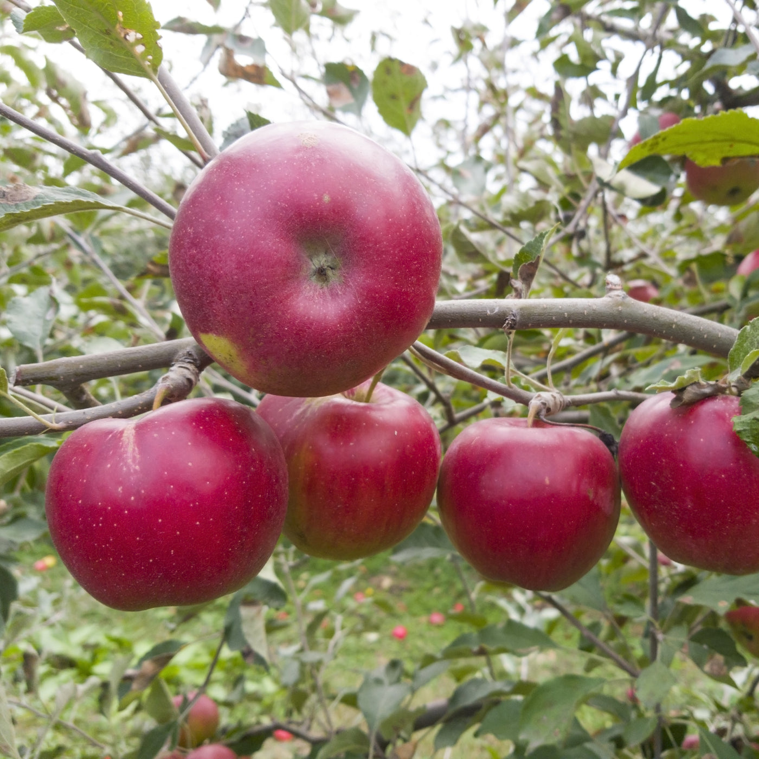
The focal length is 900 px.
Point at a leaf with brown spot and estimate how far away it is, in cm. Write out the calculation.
Location: (245, 70)
Edge pixels: (219, 60), (281, 85)
Span in pixels = sqrt((281 - 219)^2 + (85 - 60)^2) = 67 px
Physical span: about 4.2 cm
Depth = focal length * physical span / span in pixels = 900 * 4.2 / 67 = 56.4 cm
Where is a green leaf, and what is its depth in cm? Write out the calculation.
Location: (554, 708)
Edge pixels: (522, 739), (590, 677)
Span in pixels = sqrt((590 - 522)^2 + (739 - 677)^2) = 92 px
Physical span: about 5.4 cm
Depth = focal length * physical span / span in pixels = 900 * 5.4 / 92 = 52.8 cm
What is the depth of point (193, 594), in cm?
40.1
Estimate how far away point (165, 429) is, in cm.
39.2
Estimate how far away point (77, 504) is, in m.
0.39
